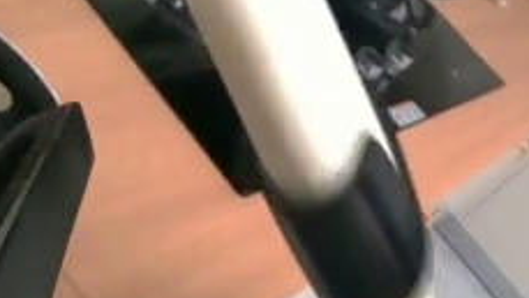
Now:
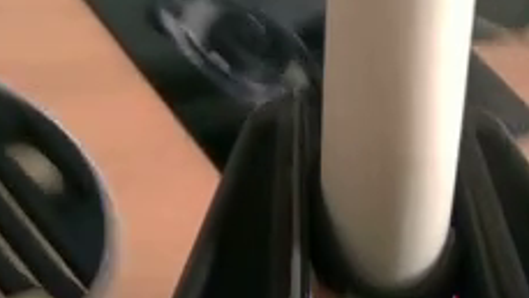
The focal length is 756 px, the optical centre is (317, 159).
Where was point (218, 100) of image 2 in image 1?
[179, 46]
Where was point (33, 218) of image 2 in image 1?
out of view
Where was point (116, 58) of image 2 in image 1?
out of view
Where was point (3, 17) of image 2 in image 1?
out of view
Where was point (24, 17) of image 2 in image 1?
out of view
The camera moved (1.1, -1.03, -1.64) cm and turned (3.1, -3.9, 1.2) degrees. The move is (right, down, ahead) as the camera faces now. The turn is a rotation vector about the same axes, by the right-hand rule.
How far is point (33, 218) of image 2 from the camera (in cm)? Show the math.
In image 1: out of view, so can't triangulate
Estimated depth ~ 28.0 cm
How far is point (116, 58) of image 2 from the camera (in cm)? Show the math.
In image 1: out of view, so can't triangulate
Estimated depth ~ 72.2 cm
